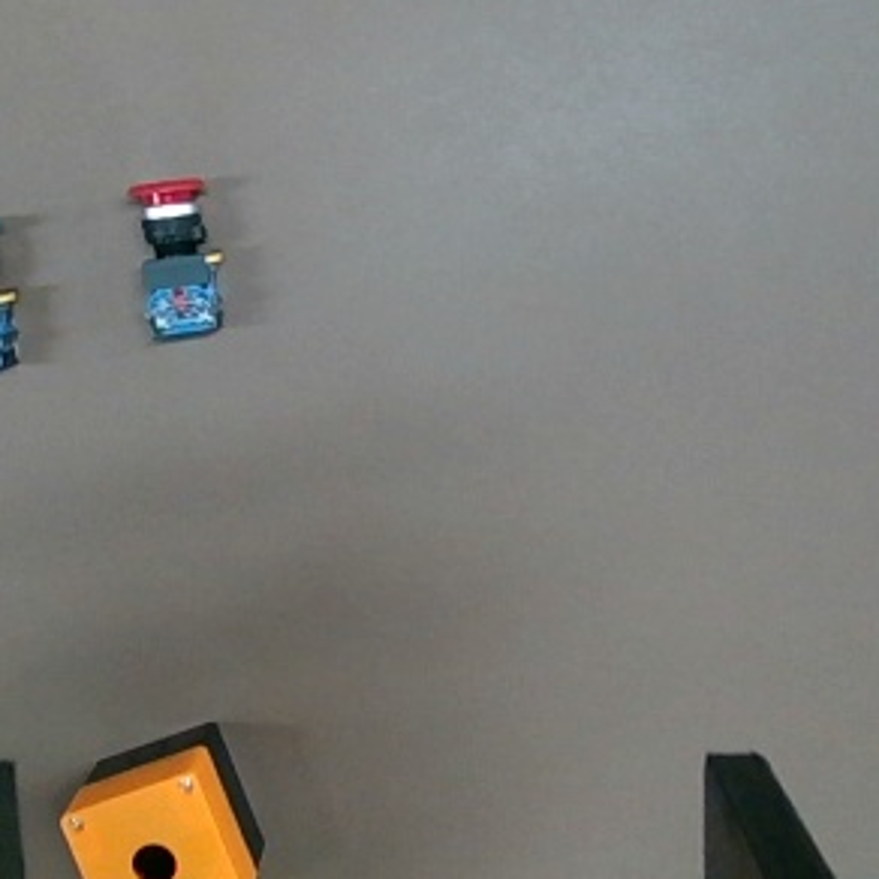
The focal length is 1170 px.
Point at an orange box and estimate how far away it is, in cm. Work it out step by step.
Location: (164, 832)
Opposite edges: (82, 873), (247, 807)
Span in pixels = sqrt((247 - 82)^2 + (873 - 807)^2) = 178 px
True span ≈ 8.6 cm
Depth = focal length * true span / span in pixels = 1170 * 8.6 / 178 = 56.5 cm
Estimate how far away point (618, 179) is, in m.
0.606
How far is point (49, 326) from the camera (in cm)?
61.0
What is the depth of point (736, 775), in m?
0.150
